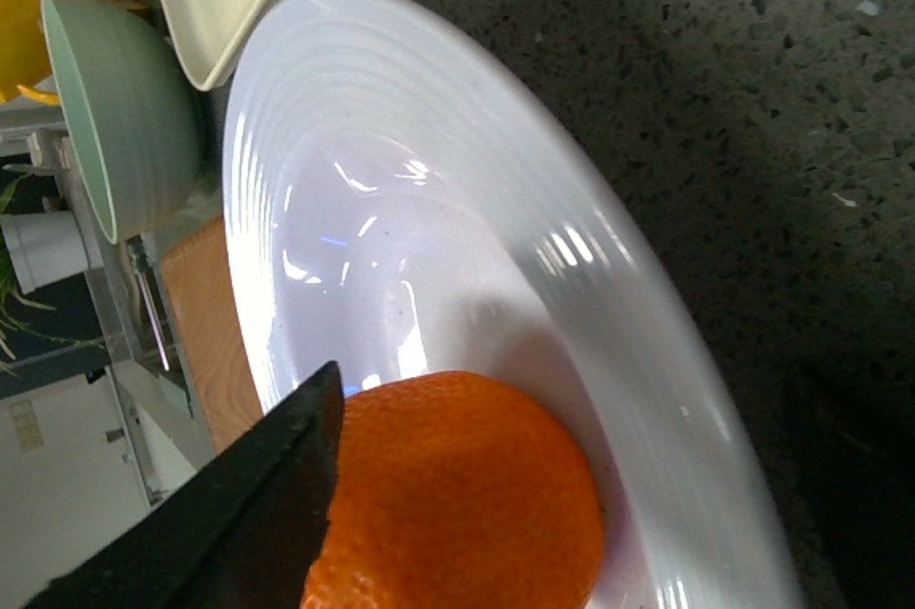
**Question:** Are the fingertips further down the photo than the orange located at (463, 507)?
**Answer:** No

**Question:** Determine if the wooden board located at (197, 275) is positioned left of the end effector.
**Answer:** Yes

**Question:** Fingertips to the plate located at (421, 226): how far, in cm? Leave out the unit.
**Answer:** 7.5

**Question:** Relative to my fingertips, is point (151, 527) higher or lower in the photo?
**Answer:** Lower

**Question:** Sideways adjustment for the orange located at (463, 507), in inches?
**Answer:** left 0.6

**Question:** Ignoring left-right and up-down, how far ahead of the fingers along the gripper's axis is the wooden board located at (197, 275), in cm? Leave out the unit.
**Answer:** 25.2

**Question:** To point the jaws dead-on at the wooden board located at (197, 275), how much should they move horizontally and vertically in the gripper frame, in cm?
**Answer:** left 19.6; down 15.0

